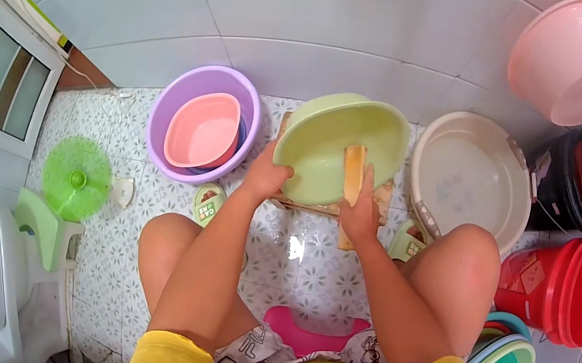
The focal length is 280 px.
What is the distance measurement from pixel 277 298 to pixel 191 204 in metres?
0.40

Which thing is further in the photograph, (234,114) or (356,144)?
(234,114)

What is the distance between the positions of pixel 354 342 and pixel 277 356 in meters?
0.15

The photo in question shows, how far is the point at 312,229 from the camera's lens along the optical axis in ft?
2.64

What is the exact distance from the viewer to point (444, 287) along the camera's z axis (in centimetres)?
30.9

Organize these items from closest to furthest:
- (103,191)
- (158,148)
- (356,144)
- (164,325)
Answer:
1. (164,325)
2. (356,144)
3. (158,148)
4. (103,191)

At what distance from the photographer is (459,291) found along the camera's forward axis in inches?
11.50

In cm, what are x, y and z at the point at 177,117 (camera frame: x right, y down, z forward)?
(-33.0, -18.7, 73.5)

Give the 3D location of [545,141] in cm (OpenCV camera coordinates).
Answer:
(80.0, -14.4, 58.5)

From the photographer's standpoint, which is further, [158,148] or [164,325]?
[158,148]

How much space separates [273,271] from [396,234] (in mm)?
387

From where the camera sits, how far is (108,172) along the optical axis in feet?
2.93

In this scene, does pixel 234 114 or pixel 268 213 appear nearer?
pixel 234 114

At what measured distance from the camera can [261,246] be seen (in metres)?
0.80

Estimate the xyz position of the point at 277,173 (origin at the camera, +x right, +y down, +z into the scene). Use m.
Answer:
(-0.020, -0.012, 0.413)

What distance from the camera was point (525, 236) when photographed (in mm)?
752

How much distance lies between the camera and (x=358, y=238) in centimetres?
42.1

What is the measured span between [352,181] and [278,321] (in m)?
0.43

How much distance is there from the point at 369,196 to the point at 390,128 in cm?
12.8

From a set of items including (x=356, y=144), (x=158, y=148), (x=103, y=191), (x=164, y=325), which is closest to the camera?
(x=164, y=325)

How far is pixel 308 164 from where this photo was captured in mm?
567

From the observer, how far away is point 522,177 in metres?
0.64

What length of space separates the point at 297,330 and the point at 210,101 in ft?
2.19
